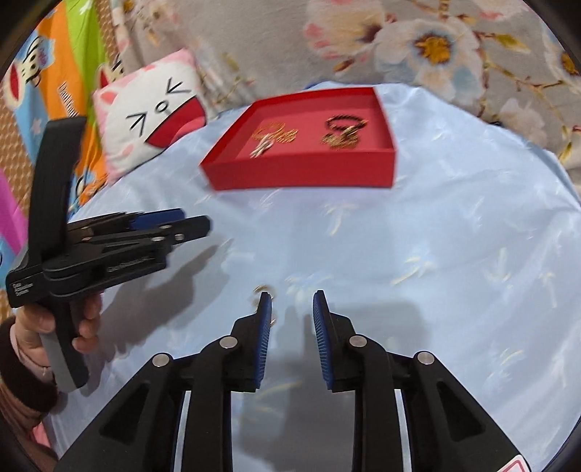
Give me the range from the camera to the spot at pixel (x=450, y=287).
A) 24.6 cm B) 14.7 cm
B
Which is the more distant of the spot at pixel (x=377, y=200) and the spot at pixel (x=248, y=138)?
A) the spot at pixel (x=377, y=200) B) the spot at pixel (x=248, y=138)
B
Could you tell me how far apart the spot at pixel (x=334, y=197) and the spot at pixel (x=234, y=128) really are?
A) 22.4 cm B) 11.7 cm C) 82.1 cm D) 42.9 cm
A
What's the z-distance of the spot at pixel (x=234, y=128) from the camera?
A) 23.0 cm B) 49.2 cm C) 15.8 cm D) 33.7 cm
D
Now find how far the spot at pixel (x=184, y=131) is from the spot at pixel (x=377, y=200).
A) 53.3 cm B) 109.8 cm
A
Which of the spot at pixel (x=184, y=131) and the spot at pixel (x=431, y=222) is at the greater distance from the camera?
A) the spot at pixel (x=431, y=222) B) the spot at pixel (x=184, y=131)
B
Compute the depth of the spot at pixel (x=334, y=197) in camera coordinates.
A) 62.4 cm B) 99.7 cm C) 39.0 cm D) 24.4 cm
D
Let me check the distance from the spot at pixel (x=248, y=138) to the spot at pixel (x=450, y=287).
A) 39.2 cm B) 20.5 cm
A
